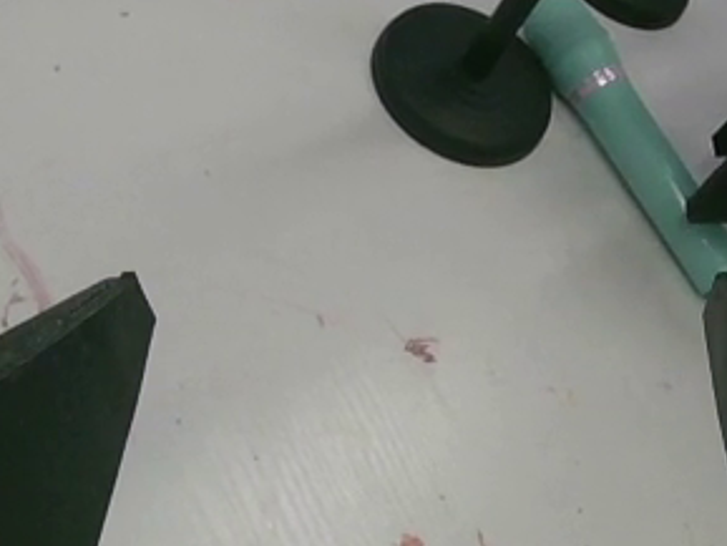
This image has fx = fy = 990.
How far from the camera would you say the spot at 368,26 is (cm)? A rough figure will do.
approximately 56cm

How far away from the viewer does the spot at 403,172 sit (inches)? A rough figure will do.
approximately 20in

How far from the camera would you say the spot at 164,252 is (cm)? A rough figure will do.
approximately 45cm

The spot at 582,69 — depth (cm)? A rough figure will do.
approximately 56cm

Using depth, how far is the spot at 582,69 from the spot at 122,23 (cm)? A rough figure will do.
approximately 26cm

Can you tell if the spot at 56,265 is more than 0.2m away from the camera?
yes

